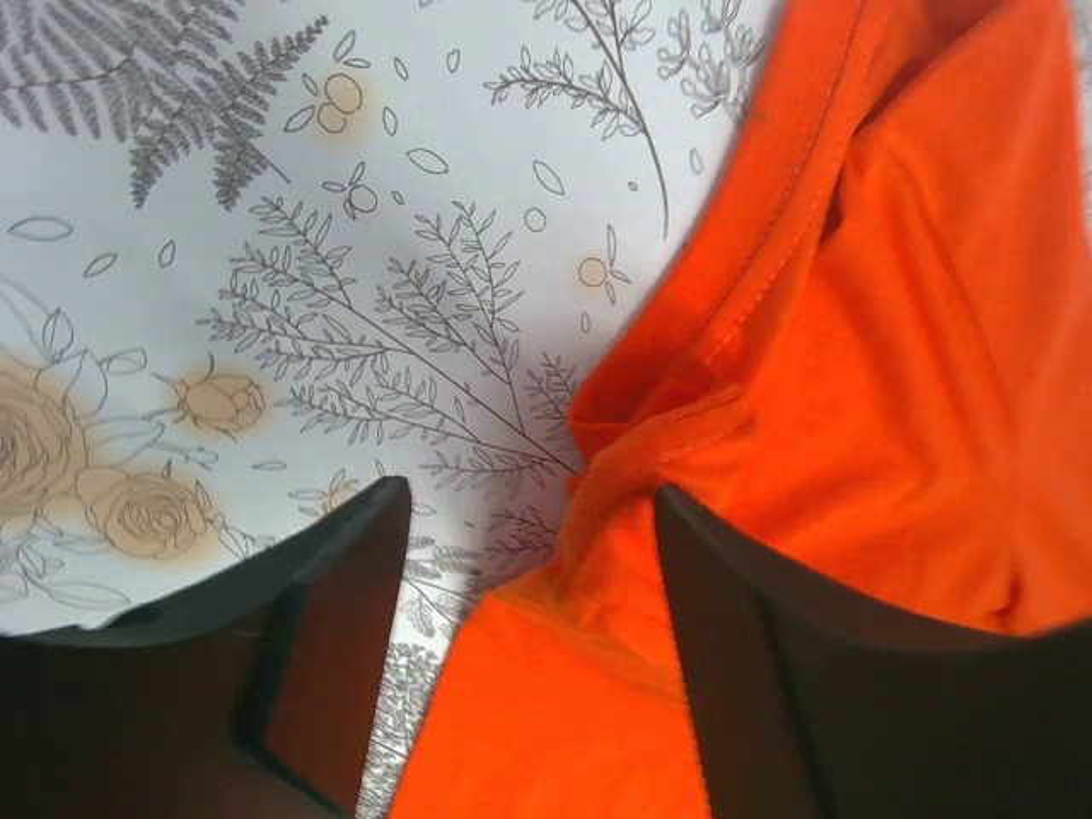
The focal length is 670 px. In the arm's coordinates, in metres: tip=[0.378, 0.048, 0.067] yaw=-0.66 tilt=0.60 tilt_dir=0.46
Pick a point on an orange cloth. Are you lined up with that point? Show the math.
Orange cloth: at (855, 367)
Going straight down, the gripper lands at: (477, 419)
Error right in the picture ≈ 0.121 m
Error up in the picture ≈ 0.010 m
Picture right, in the arm's axes = (cos(yaw), sin(yaw)) = (cos(-0.66), sin(-0.66)) = (0.790, -0.613)
Picture up, in the arm's axes = (-sin(yaw), cos(yaw)) = (0.613, 0.790)
Move = error right × picture right + error up × picture up = 0.121 × (0.790, -0.613) + 0.010 × (0.613, 0.790) = (0.102, -0.066) m
Goal = tip + move = (0.378, 0.048) + (0.102, -0.066) = (0.480, -0.018) m
Distance to move = √(0.102² + (-0.066)²) = 0.121 m
Lined up (within 0.02 m)? 0.121 ≥ 0.02, so no
